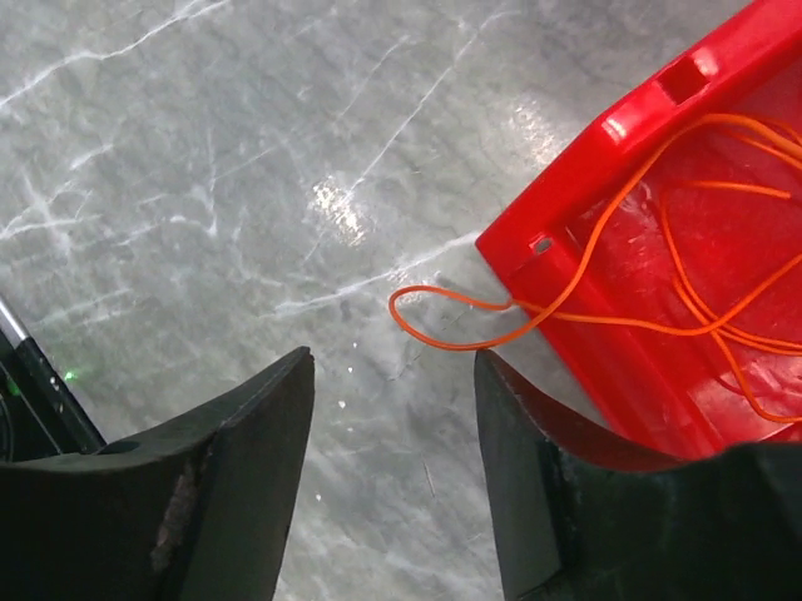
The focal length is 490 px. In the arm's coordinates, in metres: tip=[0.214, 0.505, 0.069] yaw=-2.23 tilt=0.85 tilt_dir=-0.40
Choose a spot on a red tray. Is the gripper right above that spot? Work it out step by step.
Red tray: at (667, 393)
Where the gripper would land: (430, 339)
Offset right in the picture ≈ 0.076 m
Offset up in the picture ≈ -0.006 m
Picture right, in the arm's axes = (cos(yaw), sin(yaw)) = (cos(-2.23), sin(-2.23)) = (-0.612, -0.790)
Picture up, in the arm's axes = (-sin(yaw), cos(yaw)) = (0.790, -0.612)
Move = offset right × picture right + offset up × picture up = 0.076 × (-0.612, -0.790) + (-0.006) × (0.790, -0.612) = (-0.051, -0.056) m
Goal = tip + move = (0.214, 0.505) + (-0.051, -0.056) = (0.163, 0.449) m
Length of the move = √((-0.051)² + (-0.056)²) = 0.076 m
Lined up (within 0.02 m)? 0.076 ≥ 0.02, so no
